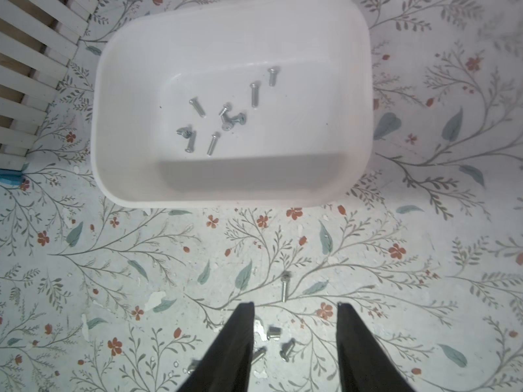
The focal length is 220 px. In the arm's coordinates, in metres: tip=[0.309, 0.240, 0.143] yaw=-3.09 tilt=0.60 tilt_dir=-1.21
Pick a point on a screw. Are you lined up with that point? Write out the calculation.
Screw: at (288, 346)
Where the gripper would land if it went straight down: (320, 259)
Offset right in the picture ≈ -0.031 m
Offset up in the picture ≈ -0.080 m
Picture right, in the arm's axes = (cos(yaw), sin(yaw)) = (cos(-3.09), sin(-3.09)) = (-0.999, -0.052)
Picture up, in the arm's axes = (-sin(yaw), cos(yaw)) = (0.052, -0.999)
Move = offset right × picture right + offset up × picture up = -0.031 × (-0.999, -0.052) + (-0.080) × (0.052, -0.999) = (0.027, 0.082) m
New position = tip + move = (0.309, 0.240) + (0.027, 0.082) = (0.336, 0.322) m
Distance to move = √(0.027² + 0.082²) = 0.086 m
Lined up (within 0.02 m)? 0.086 ≥ 0.02, so no
